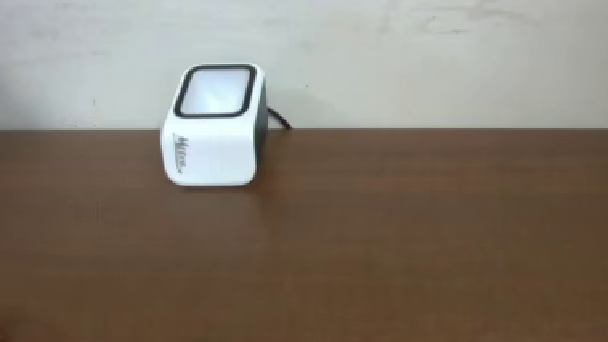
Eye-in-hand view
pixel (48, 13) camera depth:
24.4 in
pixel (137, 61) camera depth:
24.9 in
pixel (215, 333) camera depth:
13.5 in
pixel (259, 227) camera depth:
17.8 in
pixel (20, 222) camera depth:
19.3 in
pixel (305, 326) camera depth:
13.4 in
